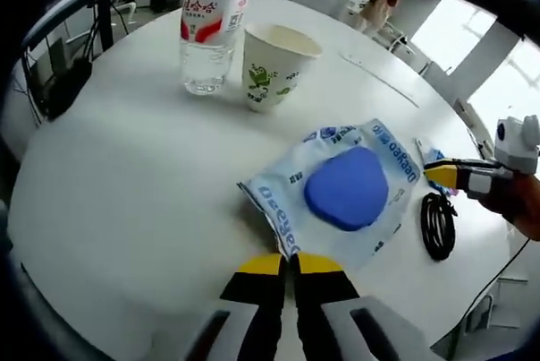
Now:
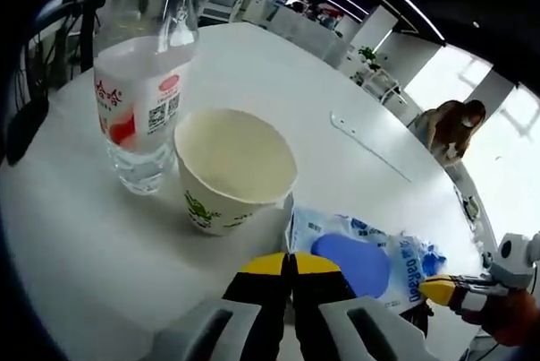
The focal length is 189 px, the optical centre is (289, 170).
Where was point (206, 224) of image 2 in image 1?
[263, 94]
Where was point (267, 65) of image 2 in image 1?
[277, 19]
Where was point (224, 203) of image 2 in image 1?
[283, 58]
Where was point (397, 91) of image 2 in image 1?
[403, 42]
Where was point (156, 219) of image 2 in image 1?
[217, 106]
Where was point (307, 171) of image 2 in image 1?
[327, 83]
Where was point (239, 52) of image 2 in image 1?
[250, 11]
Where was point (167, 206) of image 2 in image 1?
[226, 98]
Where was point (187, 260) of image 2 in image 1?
[246, 129]
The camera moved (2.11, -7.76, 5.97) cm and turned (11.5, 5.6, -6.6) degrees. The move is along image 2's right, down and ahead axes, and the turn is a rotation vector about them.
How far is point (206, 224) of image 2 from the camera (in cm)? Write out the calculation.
In image 1: (263, 94)
Lens distortion: too large to triangulate
Depth: about 11.7 cm
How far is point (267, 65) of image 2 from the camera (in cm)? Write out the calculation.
In image 1: (277, 19)
Lens distortion: too large to triangulate
Depth: about 41.1 cm
